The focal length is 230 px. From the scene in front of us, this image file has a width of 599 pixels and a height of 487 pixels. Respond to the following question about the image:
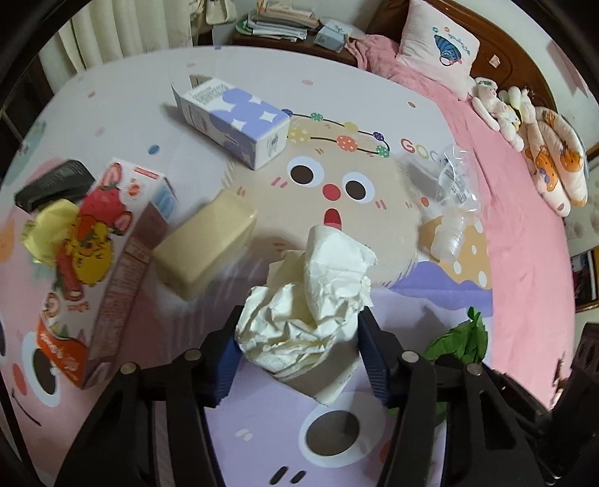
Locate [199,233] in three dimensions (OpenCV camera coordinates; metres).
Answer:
(-0.047, -0.009, 0.102)

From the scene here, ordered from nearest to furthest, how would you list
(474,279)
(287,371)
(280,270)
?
(287,371)
(280,270)
(474,279)

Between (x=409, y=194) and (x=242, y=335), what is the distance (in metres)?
0.183

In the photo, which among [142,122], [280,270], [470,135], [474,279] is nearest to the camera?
[280,270]

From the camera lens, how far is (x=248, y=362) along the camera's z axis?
0.127 m

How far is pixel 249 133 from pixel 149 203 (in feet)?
0.241

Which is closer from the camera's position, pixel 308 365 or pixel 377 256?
pixel 308 365

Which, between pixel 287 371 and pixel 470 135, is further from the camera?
pixel 470 135

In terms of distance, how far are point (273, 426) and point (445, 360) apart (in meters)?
0.122

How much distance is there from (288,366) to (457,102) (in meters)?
1.018

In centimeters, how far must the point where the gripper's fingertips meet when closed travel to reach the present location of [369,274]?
6.1

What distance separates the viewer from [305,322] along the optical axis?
0.304 feet

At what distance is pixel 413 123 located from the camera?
0.230 metres

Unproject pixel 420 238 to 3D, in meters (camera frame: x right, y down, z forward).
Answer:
(0.105, -0.013, 0.179)

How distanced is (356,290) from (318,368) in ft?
0.128

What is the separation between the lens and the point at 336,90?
21.5cm

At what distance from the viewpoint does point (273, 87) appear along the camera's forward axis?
195 mm

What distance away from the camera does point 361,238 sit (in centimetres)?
16.5

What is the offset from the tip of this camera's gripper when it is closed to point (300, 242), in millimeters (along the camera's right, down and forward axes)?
(2, -42, 24)

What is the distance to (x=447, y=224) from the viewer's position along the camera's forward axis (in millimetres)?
164

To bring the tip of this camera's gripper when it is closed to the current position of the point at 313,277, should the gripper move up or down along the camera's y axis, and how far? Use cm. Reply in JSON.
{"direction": "up", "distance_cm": 2.5}

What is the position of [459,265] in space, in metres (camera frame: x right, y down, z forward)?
(0.155, 0.011, 0.183)

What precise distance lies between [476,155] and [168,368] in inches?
30.75

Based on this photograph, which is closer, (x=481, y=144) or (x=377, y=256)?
(x=377, y=256)

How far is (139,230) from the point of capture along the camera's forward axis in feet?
0.338

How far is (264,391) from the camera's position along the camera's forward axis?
0.123 m

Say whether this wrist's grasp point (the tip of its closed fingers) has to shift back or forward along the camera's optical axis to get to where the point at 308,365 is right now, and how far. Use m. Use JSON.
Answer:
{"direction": "back", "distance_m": 0.040}
